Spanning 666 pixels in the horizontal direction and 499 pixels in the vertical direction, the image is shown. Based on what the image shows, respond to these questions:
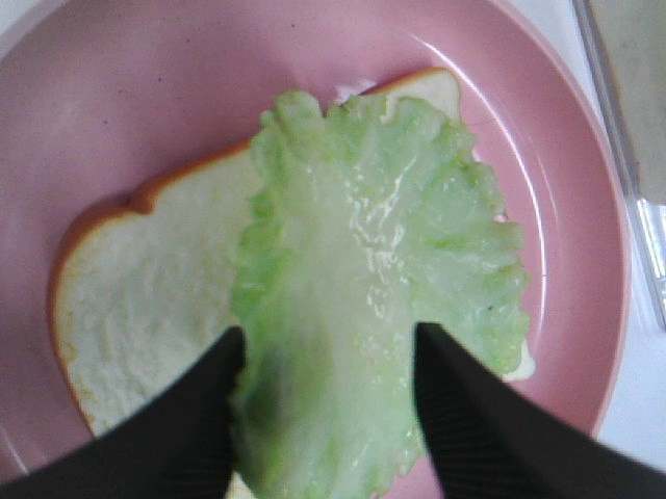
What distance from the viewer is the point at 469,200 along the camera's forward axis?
0.514ft

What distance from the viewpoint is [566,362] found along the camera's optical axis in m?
0.187

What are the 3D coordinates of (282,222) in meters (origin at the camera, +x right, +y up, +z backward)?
(-0.012, 0.001, -0.124)

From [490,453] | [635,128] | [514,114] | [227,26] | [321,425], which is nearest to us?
[490,453]

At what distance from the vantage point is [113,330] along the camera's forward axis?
0.129 m

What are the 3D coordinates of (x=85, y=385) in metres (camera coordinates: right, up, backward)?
(-0.061, -0.039, -0.128)

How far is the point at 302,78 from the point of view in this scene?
0.513 feet

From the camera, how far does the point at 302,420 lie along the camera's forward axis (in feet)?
0.379

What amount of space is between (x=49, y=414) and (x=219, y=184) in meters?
0.077

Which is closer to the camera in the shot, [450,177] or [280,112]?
[280,112]

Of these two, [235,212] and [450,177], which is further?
[450,177]

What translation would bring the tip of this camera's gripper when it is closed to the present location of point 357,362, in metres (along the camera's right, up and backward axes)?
(0.007, -0.002, -0.007)

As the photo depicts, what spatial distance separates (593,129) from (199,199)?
0.124 metres

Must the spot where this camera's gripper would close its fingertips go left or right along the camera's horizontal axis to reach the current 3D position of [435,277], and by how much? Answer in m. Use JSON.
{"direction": "right", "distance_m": 0.031}

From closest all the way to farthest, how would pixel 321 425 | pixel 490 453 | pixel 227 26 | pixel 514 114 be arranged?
pixel 490 453
pixel 321 425
pixel 227 26
pixel 514 114

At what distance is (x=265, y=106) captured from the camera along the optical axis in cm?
15.5

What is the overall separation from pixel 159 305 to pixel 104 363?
0.063 feet

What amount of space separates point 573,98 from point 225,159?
0.110 metres

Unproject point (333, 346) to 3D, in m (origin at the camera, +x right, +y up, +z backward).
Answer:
(0.001, -0.029, -0.123)

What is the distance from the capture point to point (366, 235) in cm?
13.6

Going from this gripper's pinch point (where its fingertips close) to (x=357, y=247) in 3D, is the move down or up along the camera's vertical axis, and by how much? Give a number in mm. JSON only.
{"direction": "up", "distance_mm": 26}

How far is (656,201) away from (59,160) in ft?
0.697

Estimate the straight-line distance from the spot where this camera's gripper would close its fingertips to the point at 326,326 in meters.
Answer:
0.008

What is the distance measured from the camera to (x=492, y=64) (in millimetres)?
164

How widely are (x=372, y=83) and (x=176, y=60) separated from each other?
0.059 meters

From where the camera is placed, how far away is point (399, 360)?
0.447 ft

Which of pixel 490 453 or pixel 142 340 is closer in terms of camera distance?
pixel 490 453
